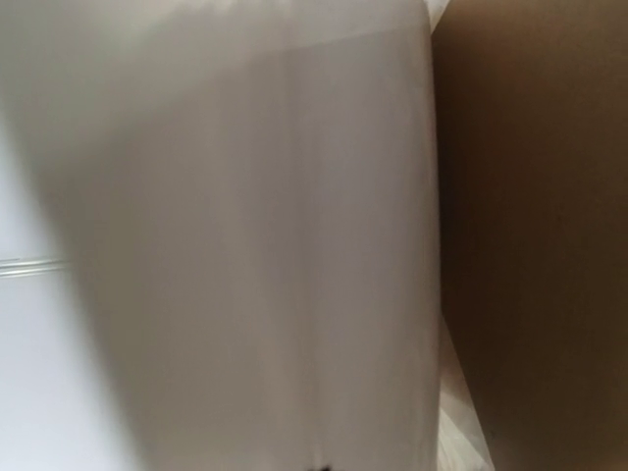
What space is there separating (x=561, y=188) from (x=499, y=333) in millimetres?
104

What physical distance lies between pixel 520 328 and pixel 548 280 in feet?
0.13

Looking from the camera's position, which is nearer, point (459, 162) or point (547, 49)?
point (547, 49)

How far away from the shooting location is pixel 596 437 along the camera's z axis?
0.737 ft

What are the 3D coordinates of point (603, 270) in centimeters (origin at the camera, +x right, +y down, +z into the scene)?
(14.1, 1.6, 21.8)

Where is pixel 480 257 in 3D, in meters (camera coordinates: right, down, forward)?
(0.111, 0.014, 0.314)

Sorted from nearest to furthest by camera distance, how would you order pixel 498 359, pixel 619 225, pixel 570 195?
pixel 619 225 < pixel 570 195 < pixel 498 359

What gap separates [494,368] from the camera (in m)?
0.31

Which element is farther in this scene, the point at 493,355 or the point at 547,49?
the point at 493,355

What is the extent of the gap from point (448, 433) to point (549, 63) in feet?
0.90

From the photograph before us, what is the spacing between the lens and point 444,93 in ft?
1.09

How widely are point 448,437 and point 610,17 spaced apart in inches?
12.18

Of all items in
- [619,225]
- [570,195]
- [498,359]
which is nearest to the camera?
[619,225]

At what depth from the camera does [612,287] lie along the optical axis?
0.700 ft

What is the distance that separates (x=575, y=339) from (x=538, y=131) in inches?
4.37

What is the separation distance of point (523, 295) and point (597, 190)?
82 mm

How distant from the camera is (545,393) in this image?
262 millimetres

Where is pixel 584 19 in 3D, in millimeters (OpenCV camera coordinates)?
(131, -103, 209)

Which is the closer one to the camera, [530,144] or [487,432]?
[530,144]

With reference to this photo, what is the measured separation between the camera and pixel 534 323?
268 mm

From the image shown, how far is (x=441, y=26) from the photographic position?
1.062 ft

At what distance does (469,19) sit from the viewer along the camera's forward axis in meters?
0.29

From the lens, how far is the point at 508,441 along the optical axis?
11.64 inches
